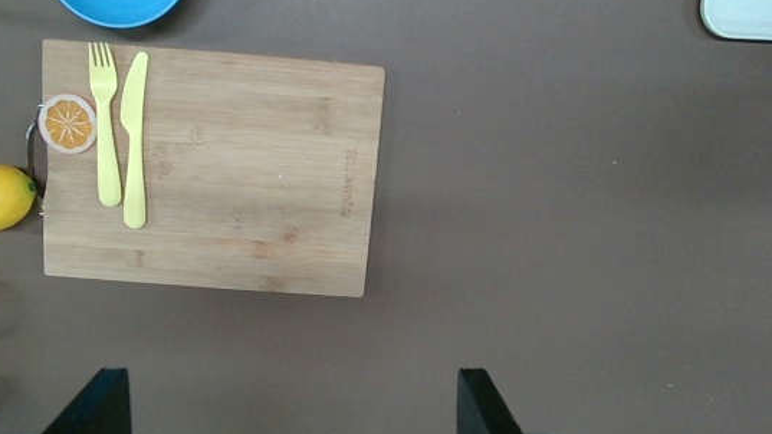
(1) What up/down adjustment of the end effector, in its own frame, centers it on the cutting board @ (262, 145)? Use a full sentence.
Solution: The up/down offset of the cutting board @ (262, 145) from the tool axis, in gripper coordinates, is 2.0 in up.
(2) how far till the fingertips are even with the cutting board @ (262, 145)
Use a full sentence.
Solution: Along where the gripper points, the separation between its tips and the cutting board @ (262, 145) is 15.5 in.
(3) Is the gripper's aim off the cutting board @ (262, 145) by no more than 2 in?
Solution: No
